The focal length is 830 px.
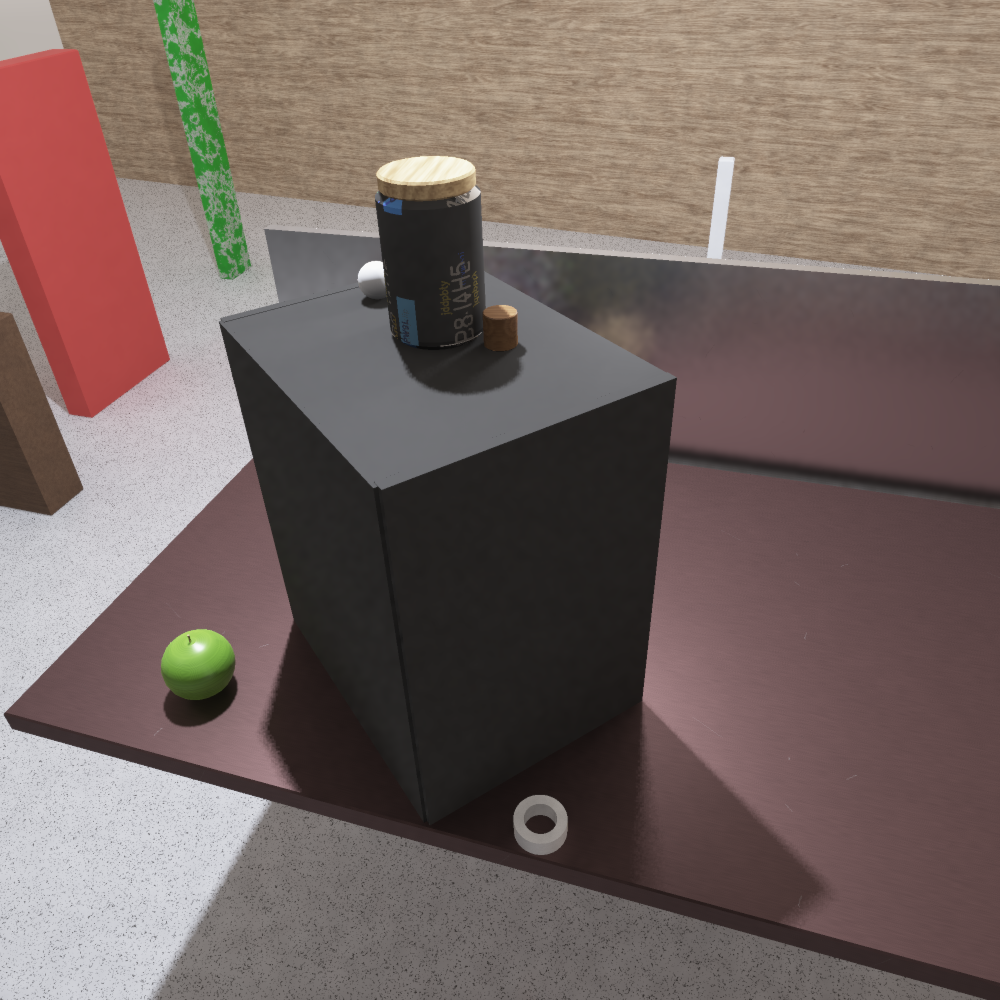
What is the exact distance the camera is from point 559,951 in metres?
1.430

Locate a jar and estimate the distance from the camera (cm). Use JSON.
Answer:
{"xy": [432, 250], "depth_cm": 67.8}

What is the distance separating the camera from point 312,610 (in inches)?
36.02

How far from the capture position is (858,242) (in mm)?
3826

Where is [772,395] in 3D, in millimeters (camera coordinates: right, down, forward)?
(398, -153, 1209)

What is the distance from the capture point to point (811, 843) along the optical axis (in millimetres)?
781

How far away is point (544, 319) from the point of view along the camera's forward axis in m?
0.782

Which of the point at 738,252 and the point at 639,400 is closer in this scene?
the point at 639,400

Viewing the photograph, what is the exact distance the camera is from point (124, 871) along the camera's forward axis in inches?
61.93

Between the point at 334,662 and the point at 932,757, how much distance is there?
637 millimetres

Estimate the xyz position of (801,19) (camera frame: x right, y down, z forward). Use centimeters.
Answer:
(125.5, -199.9, 344.1)

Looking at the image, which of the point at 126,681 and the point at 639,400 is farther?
the point at 126,681

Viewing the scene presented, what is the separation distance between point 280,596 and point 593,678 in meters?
0.453

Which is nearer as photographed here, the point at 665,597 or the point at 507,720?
the point at 507,720

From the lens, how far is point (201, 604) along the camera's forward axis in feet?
3.517

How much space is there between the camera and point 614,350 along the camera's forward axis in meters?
0.726

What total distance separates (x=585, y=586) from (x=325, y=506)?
244 mm

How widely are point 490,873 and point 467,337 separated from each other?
1.170 metres
